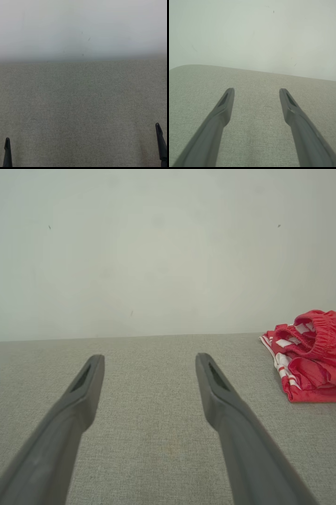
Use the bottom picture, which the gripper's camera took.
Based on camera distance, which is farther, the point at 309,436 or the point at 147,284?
the point at 147,284

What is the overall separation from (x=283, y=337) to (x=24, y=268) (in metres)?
0.684

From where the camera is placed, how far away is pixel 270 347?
412 millimetres

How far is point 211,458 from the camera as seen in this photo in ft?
0.722

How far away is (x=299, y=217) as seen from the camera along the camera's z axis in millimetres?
561

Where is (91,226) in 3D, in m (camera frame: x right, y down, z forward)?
(-0.196, -0.282, 0.597)

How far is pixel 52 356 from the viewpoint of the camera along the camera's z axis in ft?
1.393

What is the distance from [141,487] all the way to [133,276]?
53.9cm

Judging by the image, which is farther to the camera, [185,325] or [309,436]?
[185,325]

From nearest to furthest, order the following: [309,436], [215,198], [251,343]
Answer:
[309,436], [251,343], [215,198]

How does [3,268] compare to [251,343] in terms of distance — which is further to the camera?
[3,268]

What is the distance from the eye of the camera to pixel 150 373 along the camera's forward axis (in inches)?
13.77

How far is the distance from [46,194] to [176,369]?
559 millimetres

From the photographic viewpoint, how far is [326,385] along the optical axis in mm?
281

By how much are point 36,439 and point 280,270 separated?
0.666 metres

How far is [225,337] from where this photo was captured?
18.75 inches

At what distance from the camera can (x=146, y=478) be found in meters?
0.204

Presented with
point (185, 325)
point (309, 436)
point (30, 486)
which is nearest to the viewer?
point (30, 486)

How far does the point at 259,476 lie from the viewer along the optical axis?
5.9 centimetres

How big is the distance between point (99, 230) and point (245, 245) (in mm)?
370

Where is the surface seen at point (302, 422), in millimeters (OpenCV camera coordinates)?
(151, 97, 254)

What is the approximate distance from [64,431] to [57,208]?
67.4 cm

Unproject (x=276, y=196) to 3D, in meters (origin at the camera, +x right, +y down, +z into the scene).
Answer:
(0.247, -0.320, 0.549)
